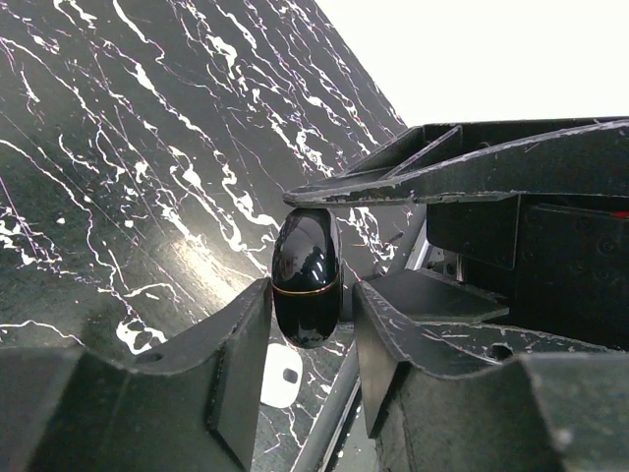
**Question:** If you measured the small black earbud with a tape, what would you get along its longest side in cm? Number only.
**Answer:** 4.8

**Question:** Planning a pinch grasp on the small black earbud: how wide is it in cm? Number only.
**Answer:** 2.4

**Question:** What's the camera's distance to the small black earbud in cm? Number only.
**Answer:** 12.0

